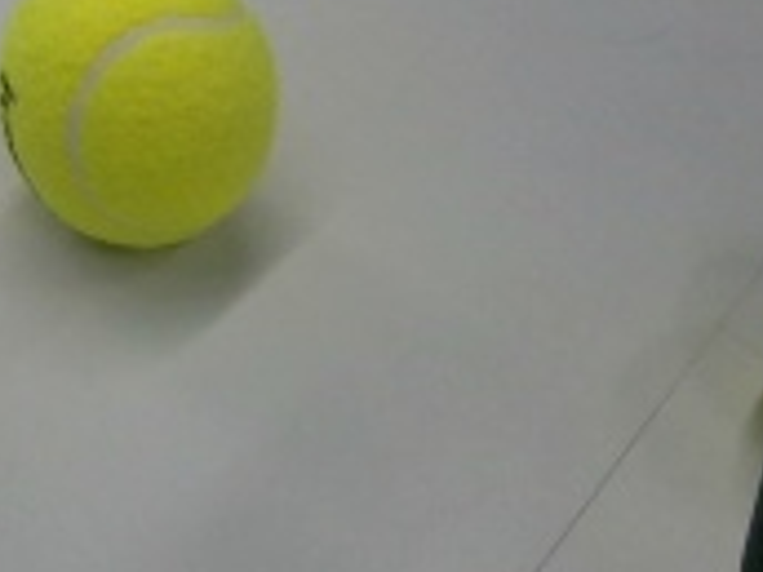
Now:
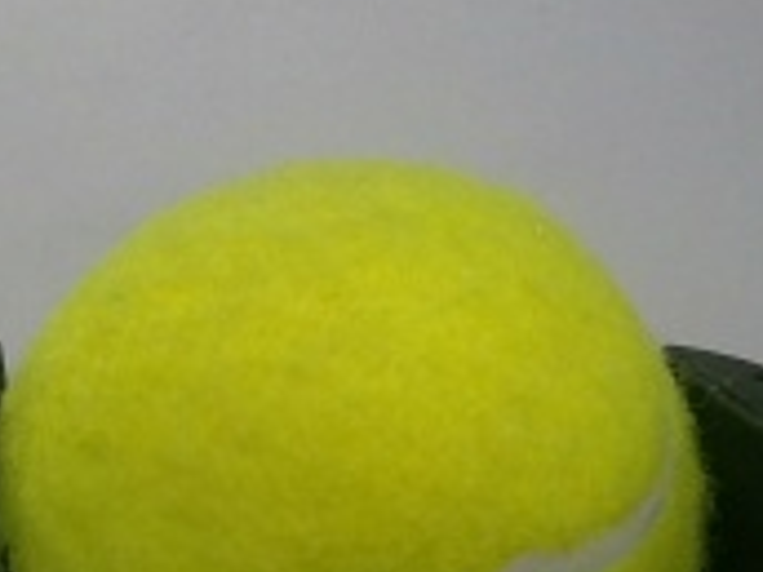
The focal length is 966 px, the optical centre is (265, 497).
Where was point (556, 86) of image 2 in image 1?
[334, 9]
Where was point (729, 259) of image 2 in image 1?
[437, 89]
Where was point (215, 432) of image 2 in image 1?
out of view
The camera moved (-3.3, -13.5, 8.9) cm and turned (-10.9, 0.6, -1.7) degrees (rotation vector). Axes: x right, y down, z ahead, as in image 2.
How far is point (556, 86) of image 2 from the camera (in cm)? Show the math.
Same point in image 1: (334, 9)
Lens distortion: small
Corrected for the turn = (334, 9) rotated by (10.9, -0.6, 1.7) degrees = (351, -247)
Parallax in y = -247 - 86 = -333 px
Pixels from centre = -247 - 497 = -744 px
Depth = (focal length · move down - pixels from centre · move ahead) / parallax = (966 · (-13.5) - (-744) · 8.9) / (-333) = (-13041 - (-6621.6)) / (-333) = -6419.4 / (-333) = 19.3 cm
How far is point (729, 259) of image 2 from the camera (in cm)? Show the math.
Same point in image 1: (437, 89)
Lens distortion: small
Corrected for the turn = (437, 89) rotated by (10.9, -0.6, 1.7) degrees = (461, -142)
Parallax in y = -142 - 259 = -401 px
Pixels from centre = -142 - 497 = -639 px
Depth = (focal length · move down - pixels from centre · move ahead) / parallax = (966 · (-13.5) - (-639) · 8.9) / (-401) = (-13041 - (-5687.1)) / (-401) = -7353.9 / (-401) = 18.3 cm
